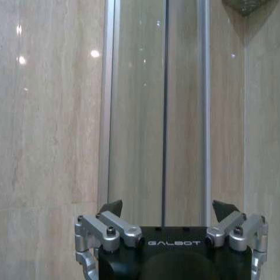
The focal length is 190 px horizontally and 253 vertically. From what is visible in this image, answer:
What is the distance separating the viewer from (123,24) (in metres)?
0.74

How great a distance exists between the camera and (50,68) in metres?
0.67

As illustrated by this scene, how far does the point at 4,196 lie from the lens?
1.997 feet

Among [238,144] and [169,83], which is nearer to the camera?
[169,83]

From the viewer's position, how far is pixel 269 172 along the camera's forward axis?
0.95 m

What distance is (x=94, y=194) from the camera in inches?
28.11

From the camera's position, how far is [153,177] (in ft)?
1.42

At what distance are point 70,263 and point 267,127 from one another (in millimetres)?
1042

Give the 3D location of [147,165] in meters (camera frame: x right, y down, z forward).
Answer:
(0.019, 0.047, 0.461)

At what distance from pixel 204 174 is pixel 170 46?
0.695 ft

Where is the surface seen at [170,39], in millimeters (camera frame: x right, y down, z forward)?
(66, -160, 402)

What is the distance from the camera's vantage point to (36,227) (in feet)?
2.09

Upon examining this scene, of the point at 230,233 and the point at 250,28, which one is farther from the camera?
the point at 250,28

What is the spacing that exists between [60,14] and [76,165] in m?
0.40

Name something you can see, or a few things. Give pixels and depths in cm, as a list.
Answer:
- beige marble-look tiled wall [34, 116]: 64.8 cm

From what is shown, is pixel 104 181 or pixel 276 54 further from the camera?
pixel 276 54

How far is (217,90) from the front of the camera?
101.6cm

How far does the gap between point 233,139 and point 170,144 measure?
820 millimetres
